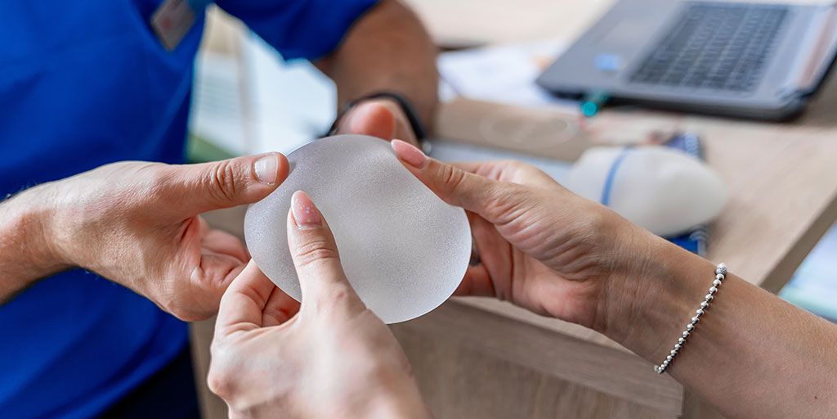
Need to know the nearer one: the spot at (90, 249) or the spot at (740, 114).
The spot at (90, 249)
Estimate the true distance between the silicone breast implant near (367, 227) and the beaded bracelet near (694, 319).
17.2 cm
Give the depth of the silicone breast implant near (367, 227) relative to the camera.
53.2 cm
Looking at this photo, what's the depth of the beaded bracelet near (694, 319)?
54.9 cm
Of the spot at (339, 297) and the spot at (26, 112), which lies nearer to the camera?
The spot at (339, 297)
